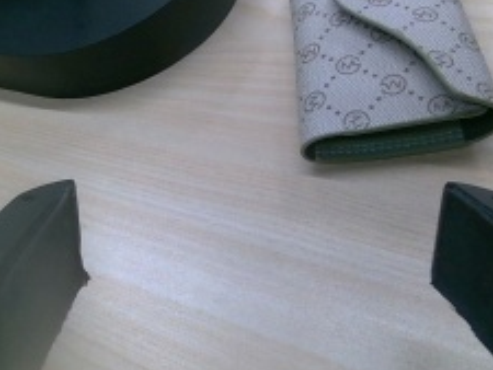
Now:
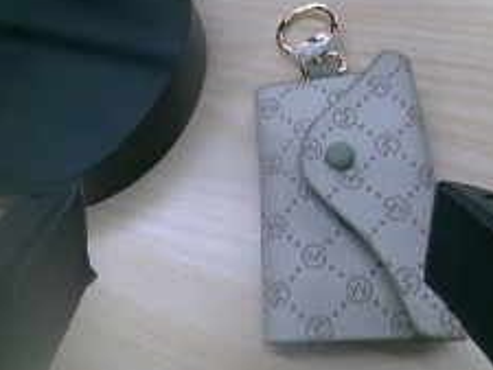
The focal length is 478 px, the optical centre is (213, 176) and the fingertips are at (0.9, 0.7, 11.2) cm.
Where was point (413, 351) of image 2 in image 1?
[452, 158]
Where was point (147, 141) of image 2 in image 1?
[189, 13]
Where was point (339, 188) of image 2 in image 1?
[369, 7]
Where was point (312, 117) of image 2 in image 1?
out of view
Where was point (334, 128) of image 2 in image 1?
out of view
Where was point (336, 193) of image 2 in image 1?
[366, 10]
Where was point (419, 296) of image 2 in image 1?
[453, 70]
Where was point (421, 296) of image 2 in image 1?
[455, 70]
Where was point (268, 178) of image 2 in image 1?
[301, 23]
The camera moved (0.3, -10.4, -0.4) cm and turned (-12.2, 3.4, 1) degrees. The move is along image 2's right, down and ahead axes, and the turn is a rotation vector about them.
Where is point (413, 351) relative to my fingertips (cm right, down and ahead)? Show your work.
Same point in image 1: (452, 158)
Lens distortion: small
Without the rotation = (452, 158) rotated by (12.2, -3.4, -1) degrees = (423, 52)
Disparity in y = 52 − 351 = -299 px
Pixels from centre = 52 − 176 = -124 px
Depth = (focal length × move down − pixels from centre × move ahead) ÷ disparity = (478 × (-10.4) − (-124) × (-0.4)) ÷ (-299) = (-4971.2 − 49.6) ÷ (-299) = -5020.8 ÷ (-299) = 16.8 cm
Right of the camera = (x − centre x) × depth ÷ focal length = (413 − 213) × 16.8 ÷ 478 = 7.0 cm
Down from the camera = (y − centre y) × depth ÷ focal length = (351 − 176) × 16.8 ÷ 478 = 6.2 cm
Offset = (right, down, depth) − fingertips = (7.0, 6.2, 16.8) − (0.9, 0.7, 11.2) = (6.1, 5.5, 5.6) cm
If I closed now, would that point be between the fingertips? no
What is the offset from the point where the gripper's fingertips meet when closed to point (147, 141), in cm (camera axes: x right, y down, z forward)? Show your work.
Same point in image 1: (189, 13)
Lens distortion: small
Without the rotation = (189, 13) rotated by (12.2, -3.4, -1) degrees = (152, -112)
Disparity in y = -112 − 141 = -253 px
Pixels from centre = -112 − 176 = -288 px
Depth = (focal length × move down − pixels from centre × move ahead) ÷ disparity = (478 × (-10.4) − (-288) × (-0.4)) ÷ (-253) = (-4971.2 − 115.2) ÷ (-253) = -5086.4 ÷ (-253) = 20.1 cm
Right of the camera = (x − centre x) × depth ÷ focal length = (147 − 213) × 20.1 ÷ 478 = -2.8 cm
Down from the camera = (y − centre y) × depth ÷ focal length = (141 − 176) × 20.1 ÷ 478 = -1.5 cm
Offset = (right, down, depth) − fingertips = (-2.8, -1.5, 20.1) − (0.9, 0.7, 11.2) = (-3.7, -2.2, 8.9) cm
If I closed now, would that point be between the fingertips? no
